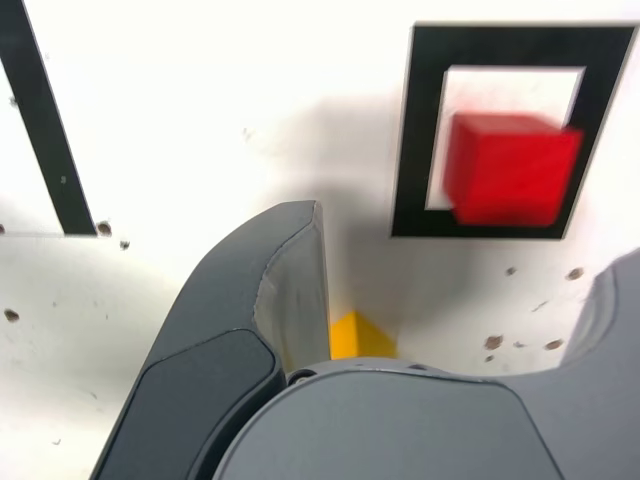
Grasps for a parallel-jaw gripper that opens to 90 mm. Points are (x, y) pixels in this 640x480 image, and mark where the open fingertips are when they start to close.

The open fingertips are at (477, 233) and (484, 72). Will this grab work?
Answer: Yes

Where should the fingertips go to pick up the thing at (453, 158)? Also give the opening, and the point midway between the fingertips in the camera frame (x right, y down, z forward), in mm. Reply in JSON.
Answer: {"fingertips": [[403, 154], [584, 147]], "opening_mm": 86, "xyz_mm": [84, -43, 186]}

